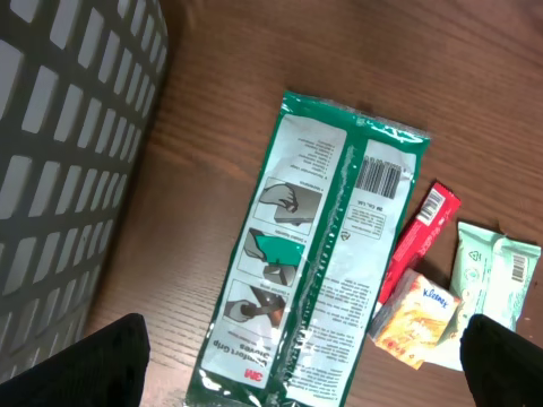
If the barcode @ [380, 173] were pushed to the left in the image, would it end up nearer the photo's centre? yes
Say the barcode is blown leftward. Does it drift toward the middle or the edge of the image? the middle
